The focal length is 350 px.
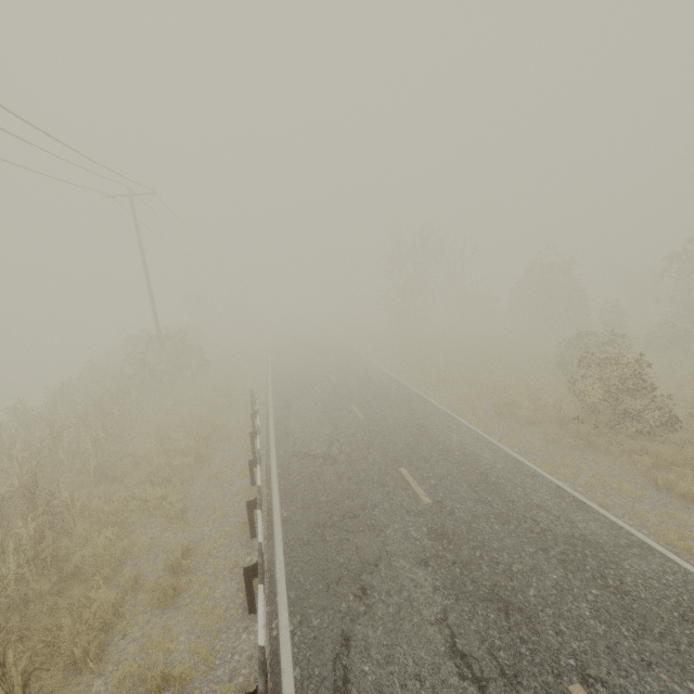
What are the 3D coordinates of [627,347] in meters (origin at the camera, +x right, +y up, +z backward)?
(13.19, -0.03, -16.33)

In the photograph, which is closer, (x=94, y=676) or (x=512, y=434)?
(x=94, y=676)

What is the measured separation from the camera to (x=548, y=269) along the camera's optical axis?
3275 centimetres

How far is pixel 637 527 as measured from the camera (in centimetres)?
754

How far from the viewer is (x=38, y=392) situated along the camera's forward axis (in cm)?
2516

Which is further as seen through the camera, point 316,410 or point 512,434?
point 316,410

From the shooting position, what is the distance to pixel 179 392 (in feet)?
69.2

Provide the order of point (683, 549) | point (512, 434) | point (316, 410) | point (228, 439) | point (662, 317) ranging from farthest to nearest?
point (662, 317) > point (316, 410) > point (228, 439) > point (512, 434) > point (683, 549)

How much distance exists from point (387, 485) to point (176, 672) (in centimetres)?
567

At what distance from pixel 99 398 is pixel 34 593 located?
9.81m

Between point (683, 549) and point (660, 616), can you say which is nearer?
point (660, 616)

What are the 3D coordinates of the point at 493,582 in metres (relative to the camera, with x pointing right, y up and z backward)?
(2.60, -4.18, -6.15)

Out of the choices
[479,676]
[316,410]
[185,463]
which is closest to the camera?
[479,676]

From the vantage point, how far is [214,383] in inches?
792

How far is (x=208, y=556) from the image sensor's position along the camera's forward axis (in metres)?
7.64

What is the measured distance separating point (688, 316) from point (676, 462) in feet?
67.4

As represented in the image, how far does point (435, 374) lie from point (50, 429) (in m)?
16.8

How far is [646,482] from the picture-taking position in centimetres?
916

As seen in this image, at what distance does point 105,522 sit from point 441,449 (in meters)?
9.42

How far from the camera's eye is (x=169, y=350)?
72.6ft

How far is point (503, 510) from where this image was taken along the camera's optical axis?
8055 millimetres
